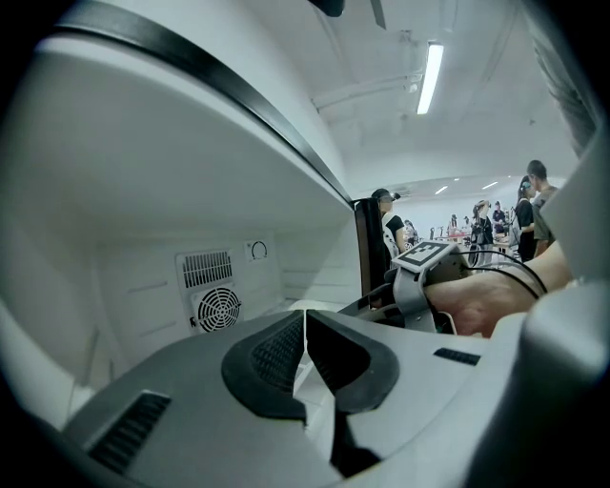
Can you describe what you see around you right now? My gripper is in front of a white compartment with vents on its back wall. To the right, a person's arm wears a strapped device with cables attached. Beyond that, several people are standing in a bright white room.
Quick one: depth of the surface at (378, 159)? Roughly 260.8 centimeters from the viewpoint.
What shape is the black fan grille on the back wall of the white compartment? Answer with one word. Round
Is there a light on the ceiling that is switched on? Yes, a long light is on.
